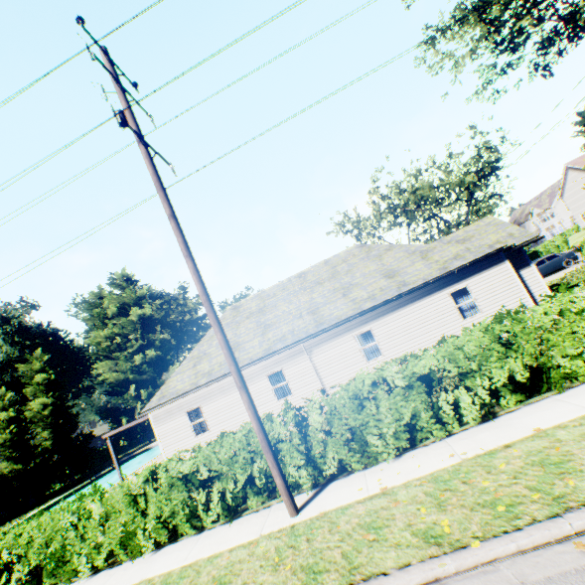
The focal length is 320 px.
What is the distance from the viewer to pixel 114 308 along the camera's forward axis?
44599 mm

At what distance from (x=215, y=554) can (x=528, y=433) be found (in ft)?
20.2

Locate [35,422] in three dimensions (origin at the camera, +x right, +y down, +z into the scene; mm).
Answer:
(-34369, 17438, 40808)

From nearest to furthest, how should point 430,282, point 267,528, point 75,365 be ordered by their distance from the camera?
point 267,528
point 430,282
point 75,365

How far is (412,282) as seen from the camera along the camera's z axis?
1613cm

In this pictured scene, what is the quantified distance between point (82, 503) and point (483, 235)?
65.3ft

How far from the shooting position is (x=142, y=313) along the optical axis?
43.9 metres

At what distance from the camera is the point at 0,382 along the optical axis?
133ft

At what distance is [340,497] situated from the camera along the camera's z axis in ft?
20.0

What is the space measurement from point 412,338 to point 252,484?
1081 cm

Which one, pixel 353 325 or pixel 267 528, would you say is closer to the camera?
pixel 267 528

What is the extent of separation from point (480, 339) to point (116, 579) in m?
9.52

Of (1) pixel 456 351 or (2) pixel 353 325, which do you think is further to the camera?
(2) pixel 353 325

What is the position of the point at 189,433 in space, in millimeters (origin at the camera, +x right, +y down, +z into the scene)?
(-5666, 7739, 16980)

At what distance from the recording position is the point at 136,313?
43.1m

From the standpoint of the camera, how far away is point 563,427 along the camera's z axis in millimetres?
5244

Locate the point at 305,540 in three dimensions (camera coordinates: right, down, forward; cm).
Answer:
(21, 412, 517)

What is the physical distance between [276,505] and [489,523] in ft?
14.8

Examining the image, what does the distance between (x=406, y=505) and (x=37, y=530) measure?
9427 millimetres

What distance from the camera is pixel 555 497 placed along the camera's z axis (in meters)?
3.91

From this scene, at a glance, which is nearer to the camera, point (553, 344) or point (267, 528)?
point (267, 528)

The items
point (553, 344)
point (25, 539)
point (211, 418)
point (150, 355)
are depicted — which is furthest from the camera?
point (150, 355)

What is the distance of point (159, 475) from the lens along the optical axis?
24.9 ft
